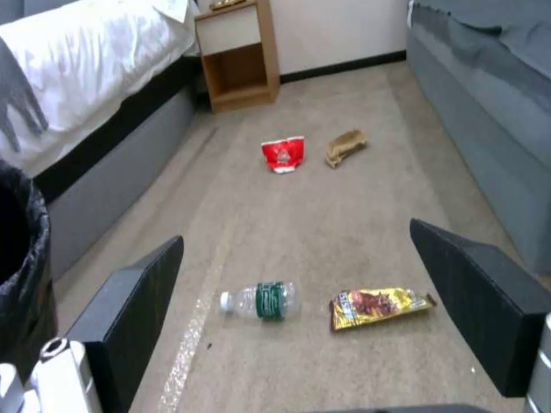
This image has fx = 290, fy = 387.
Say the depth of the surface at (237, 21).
156.7 centimetres
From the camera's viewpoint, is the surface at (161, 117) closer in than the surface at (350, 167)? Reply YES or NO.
NO
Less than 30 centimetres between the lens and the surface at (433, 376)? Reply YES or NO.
NO
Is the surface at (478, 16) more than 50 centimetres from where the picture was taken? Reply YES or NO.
YES
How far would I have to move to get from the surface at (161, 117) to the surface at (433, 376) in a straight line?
134.8 centimetres
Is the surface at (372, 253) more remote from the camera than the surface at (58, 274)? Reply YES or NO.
NO
